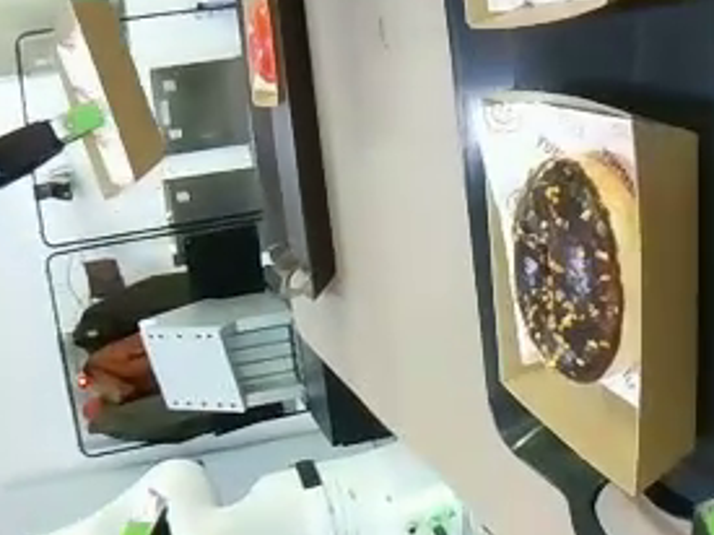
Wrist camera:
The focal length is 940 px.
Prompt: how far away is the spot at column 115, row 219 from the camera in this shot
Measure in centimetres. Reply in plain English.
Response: The spot at column 115, row 219 has a depth from the camera of 423.1 centimetres.

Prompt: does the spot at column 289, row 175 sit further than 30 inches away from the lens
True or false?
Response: True

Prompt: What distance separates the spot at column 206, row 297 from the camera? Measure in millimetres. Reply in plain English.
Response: In this image, the depth of the spot at column 206, row 297 is roughly 2702 millimetres.

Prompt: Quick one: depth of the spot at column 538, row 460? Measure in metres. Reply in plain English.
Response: The distance from the camera to the spot at column 538, row 460 is 0.465 metres.

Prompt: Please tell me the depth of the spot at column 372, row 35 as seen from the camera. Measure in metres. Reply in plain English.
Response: In camera coordinates, the spot at column 372, row 35 has a depth of 0.716 metres.

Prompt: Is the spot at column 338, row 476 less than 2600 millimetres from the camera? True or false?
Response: True

